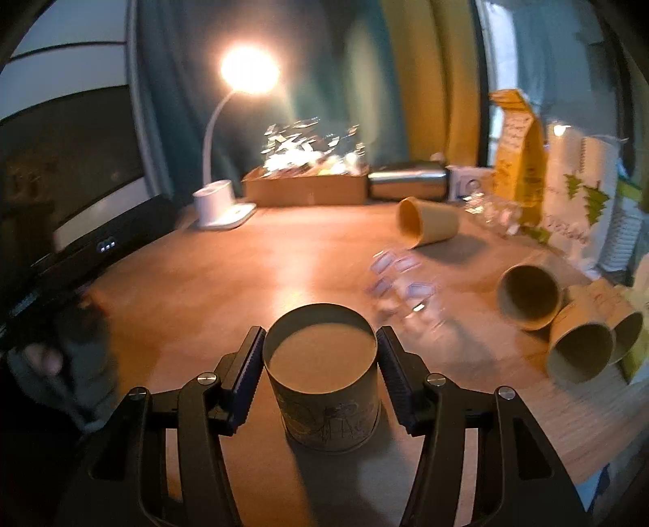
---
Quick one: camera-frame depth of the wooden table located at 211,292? 30.0 centimetres
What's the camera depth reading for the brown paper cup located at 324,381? 9.3 centimetres
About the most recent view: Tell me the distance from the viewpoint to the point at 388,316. 24.5 centimetres
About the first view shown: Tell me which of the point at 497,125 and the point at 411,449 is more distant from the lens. the point at 497,125
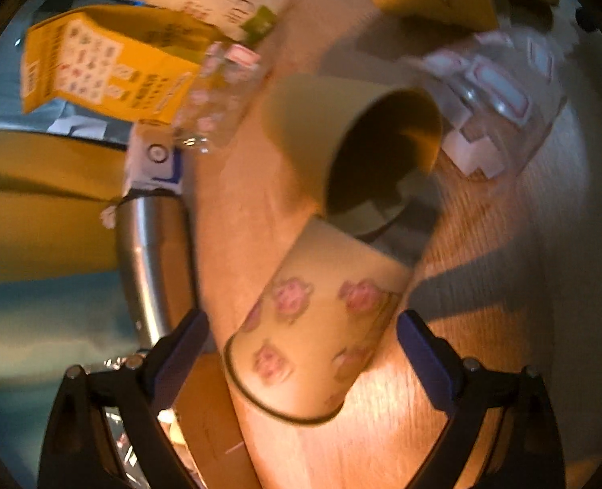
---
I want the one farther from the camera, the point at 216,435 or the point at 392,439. the point at 216,435
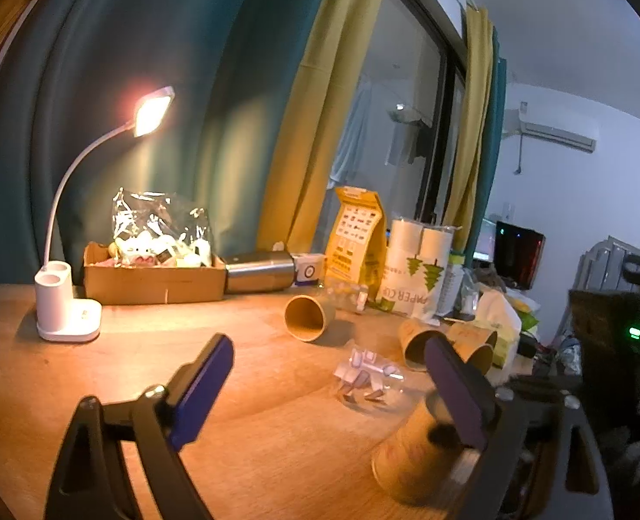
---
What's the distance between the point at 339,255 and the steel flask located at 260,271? 22.1 centimetres
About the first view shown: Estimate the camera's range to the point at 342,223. 43.4 centimetres
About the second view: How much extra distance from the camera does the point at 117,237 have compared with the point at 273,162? 3.2 centimetres
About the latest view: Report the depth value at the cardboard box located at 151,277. 36.4 centimetres
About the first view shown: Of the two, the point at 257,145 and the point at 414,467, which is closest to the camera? the point at 414,467
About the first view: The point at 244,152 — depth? 55.8 centimetres
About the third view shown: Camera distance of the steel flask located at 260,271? 53.5 centimetres
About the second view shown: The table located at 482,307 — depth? 9.6 centimetres
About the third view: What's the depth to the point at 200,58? 38.4 centimetres
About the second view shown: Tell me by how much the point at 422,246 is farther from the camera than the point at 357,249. 3.3 centimetres
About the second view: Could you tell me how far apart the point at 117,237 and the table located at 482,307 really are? 32.3 centimetres
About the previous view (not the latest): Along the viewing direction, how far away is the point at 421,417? 10.6 centimetres
